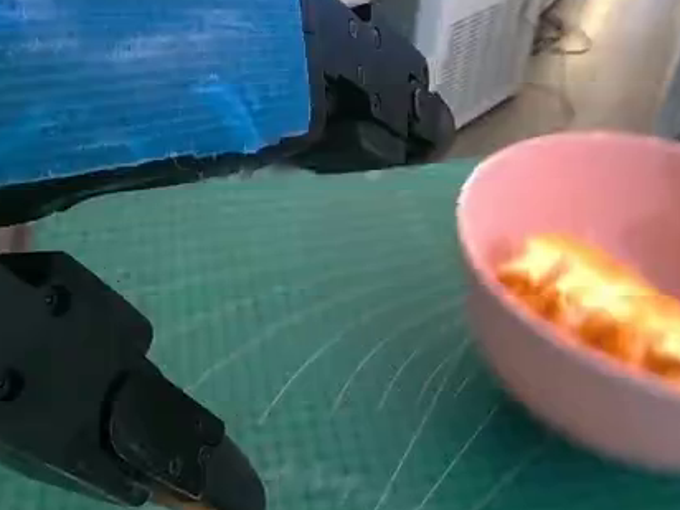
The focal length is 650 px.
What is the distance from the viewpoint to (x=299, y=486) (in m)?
0.29

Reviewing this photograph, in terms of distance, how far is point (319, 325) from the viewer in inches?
14.88

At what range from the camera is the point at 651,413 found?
0.24 metres

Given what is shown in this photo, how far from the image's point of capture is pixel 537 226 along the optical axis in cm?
36.2

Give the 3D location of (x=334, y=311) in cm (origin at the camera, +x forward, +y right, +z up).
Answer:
(38.9, -0.4, -3.3)

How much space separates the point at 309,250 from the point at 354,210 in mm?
58

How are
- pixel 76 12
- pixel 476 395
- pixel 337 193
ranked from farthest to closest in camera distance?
1. pixel 337 193
2. pixel 476 395
3. pixel 76 12

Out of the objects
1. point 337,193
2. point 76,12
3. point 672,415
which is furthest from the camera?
point 337,193

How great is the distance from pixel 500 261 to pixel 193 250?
0.658 feet

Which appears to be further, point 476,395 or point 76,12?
point 476,395

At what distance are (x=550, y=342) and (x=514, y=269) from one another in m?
0.08

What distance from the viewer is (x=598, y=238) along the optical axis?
375 mm

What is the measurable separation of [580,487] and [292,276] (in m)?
0.20

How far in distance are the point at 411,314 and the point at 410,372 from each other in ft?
0.15

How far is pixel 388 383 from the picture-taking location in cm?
34.6

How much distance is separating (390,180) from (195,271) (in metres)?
0.18

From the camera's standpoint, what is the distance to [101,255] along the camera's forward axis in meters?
0.42

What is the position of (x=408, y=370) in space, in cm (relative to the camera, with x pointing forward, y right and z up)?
(35.4, 3.7, -6.3)

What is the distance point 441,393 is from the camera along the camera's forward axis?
13.49 inches

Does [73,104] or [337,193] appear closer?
[73,104]

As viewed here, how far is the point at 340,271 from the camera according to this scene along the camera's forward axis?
419 mm

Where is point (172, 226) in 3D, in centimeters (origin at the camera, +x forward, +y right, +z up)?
(44.7, -11.7, 2.0)
